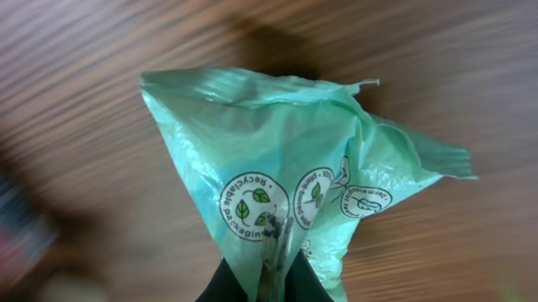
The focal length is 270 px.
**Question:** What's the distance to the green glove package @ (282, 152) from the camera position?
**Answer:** about 6.6 centimeters

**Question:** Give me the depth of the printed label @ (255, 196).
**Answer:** about 6.4 centimeters

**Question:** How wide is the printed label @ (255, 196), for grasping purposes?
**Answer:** about 1.5 centimeters

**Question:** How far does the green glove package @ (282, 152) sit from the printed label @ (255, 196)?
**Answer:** about 1.3 centimeters

